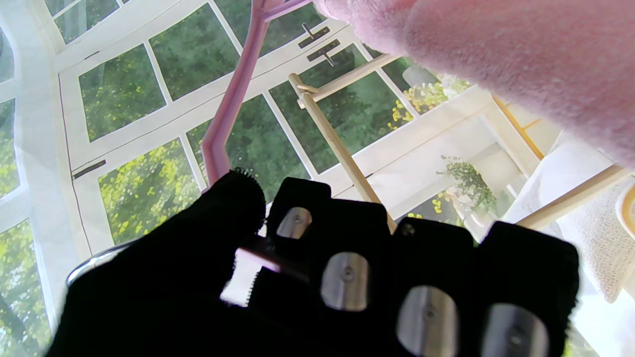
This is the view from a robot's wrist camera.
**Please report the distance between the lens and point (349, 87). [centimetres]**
approximately 52.0 centimetres

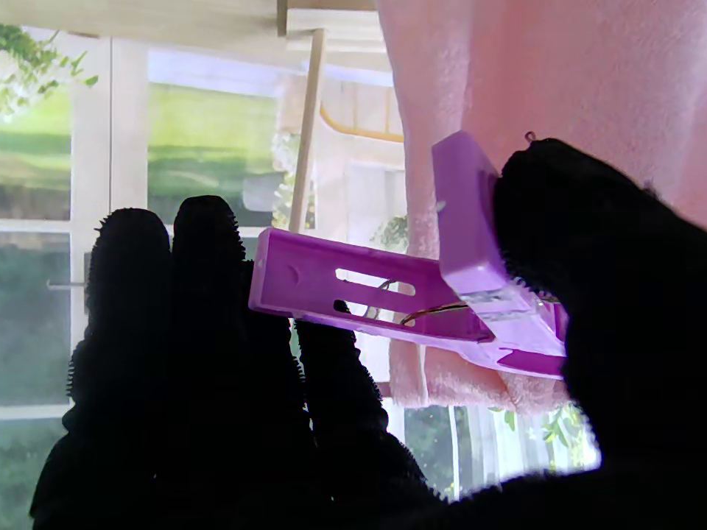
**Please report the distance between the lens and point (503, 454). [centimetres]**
approximately 65.7 centimetres

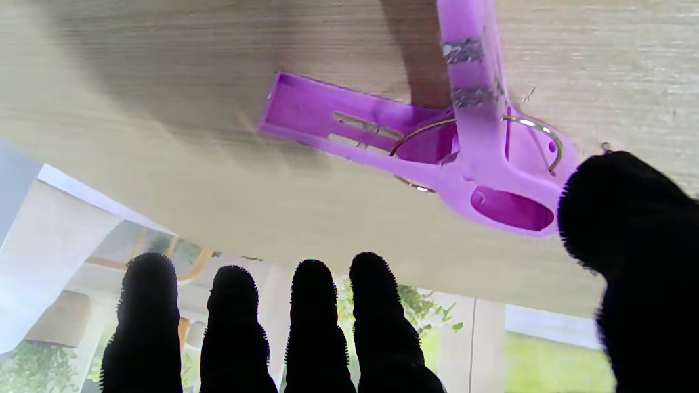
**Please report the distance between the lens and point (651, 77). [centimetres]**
approximately 12.3 centimetres

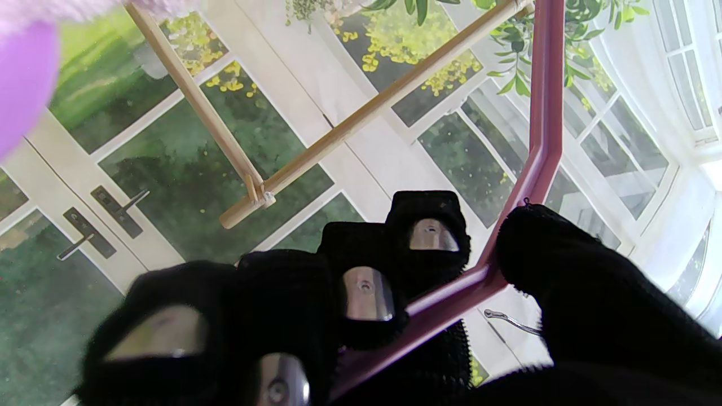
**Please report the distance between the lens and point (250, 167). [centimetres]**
approximately 28.8 centimetres

